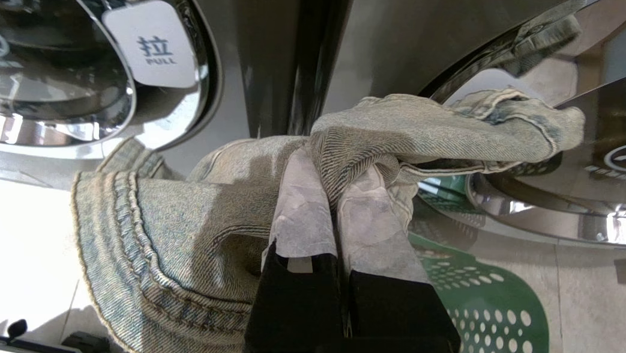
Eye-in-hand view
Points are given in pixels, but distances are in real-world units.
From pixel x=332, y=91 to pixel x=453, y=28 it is 5.2 inches.
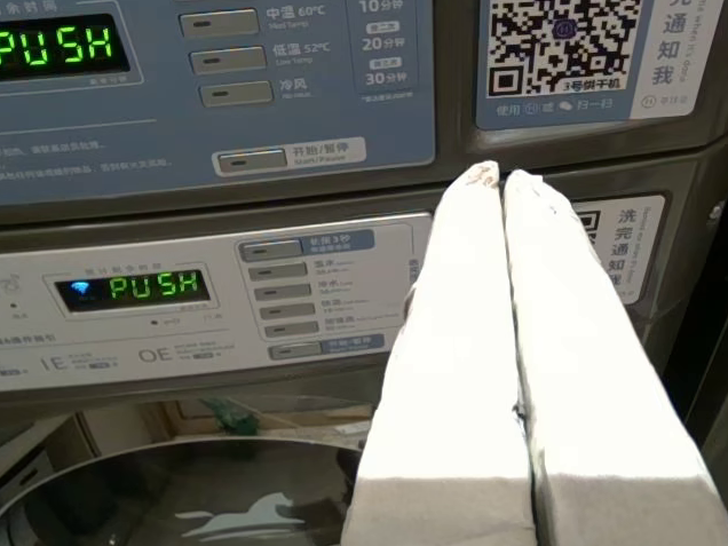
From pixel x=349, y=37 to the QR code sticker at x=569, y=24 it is 3.6 inches.
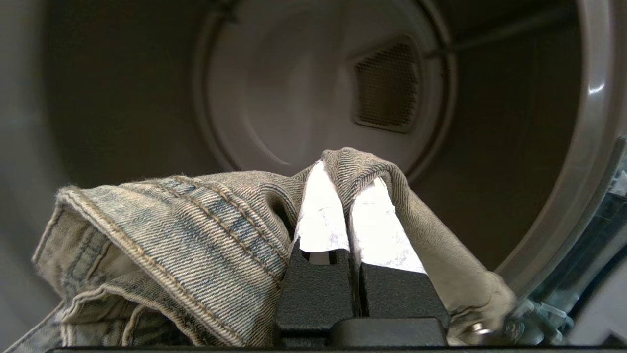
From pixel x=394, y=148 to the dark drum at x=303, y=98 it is 10.9 inches.
